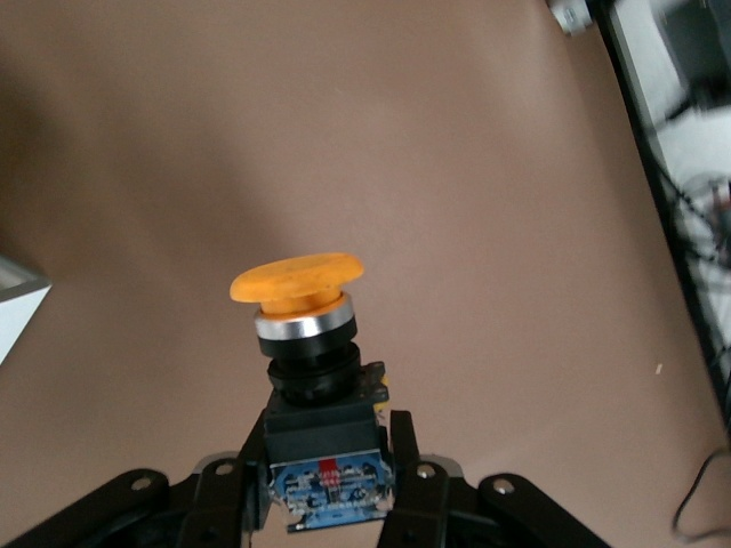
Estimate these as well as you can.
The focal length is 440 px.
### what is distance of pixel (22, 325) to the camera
42cm.

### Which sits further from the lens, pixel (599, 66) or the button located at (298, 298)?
Pixel (599, 66).

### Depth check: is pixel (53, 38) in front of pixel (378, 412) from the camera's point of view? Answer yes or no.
No.

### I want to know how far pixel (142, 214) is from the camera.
43cm.

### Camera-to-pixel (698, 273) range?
52cm.

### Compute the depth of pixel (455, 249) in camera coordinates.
47cm.

